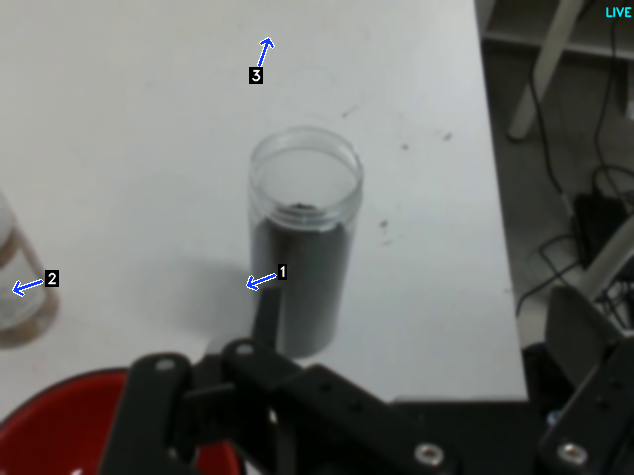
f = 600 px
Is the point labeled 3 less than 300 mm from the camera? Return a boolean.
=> False
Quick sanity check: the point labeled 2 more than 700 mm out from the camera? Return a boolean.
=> False
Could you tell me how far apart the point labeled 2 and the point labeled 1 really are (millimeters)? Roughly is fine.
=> Around 164 mm
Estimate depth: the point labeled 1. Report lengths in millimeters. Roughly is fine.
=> Around 478 mm
